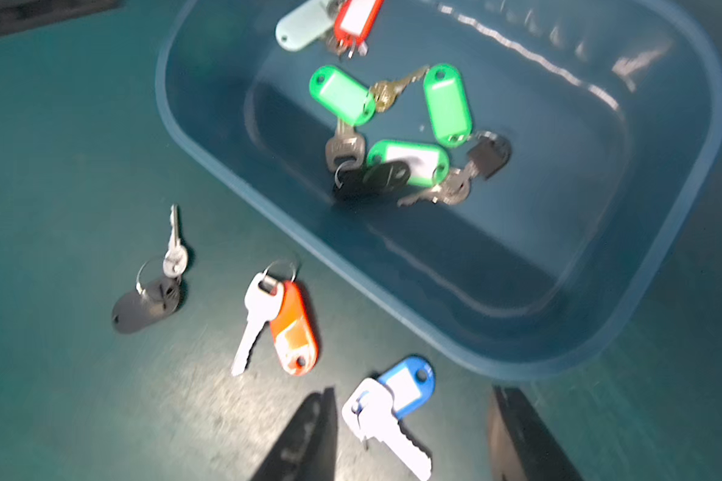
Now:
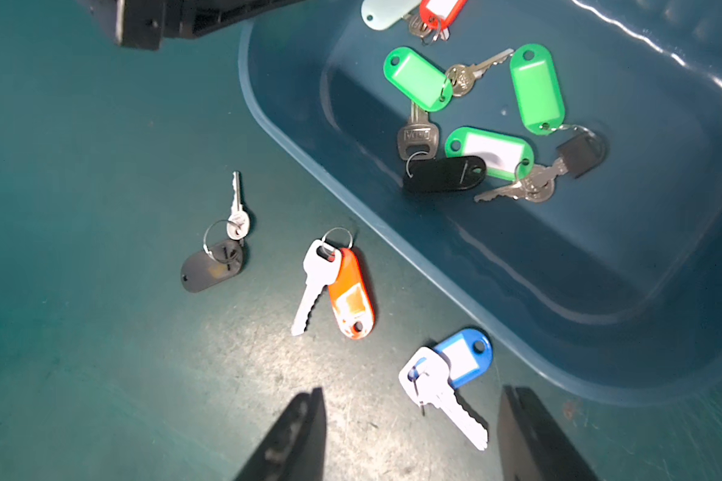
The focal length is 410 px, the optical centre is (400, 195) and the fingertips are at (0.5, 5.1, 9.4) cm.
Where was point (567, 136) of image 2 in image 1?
[474, 142]
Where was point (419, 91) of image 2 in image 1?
[343, 107]
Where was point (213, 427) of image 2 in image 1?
[146, 479]
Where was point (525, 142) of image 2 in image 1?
[441, 149]
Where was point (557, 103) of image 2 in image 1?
[465, 117]
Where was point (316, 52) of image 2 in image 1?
[242, 75]
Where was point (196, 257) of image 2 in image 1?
[129, 296]
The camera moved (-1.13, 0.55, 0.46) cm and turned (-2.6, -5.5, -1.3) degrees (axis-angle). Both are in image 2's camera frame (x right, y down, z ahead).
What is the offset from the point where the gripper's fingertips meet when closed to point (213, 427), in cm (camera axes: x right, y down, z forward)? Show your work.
In image 1: (146, 479)
Lens distortion: small
Corrected for the turn = (146, 479) rotated by (2.6, 5.5, 1.3) degrees = (198, 434)
Disparity in x = 198 - 213 = -15 px
Pixels from centre = 198 - 400 = -202 px
Depth = (focal length * move right - pixels from centre * move ahead) / disparity = (410 * (-1.13) - (-202) * 0.46) / (-15) = (-463.3 - (-92.92)) / (-15) = -370.38 / (-15) = 24.7 cm
Right of the camera: about -11.3 cm
Down from the camera: about 13.1 cm
From the fingertips = (right, down, depth) - fingertips = (-11.3, 13.1, 24.7) - (0.5, 5.1, 9.4) = (-11.8, 8.0, 15.3) cm
Would closing now pinch that exact spot? no
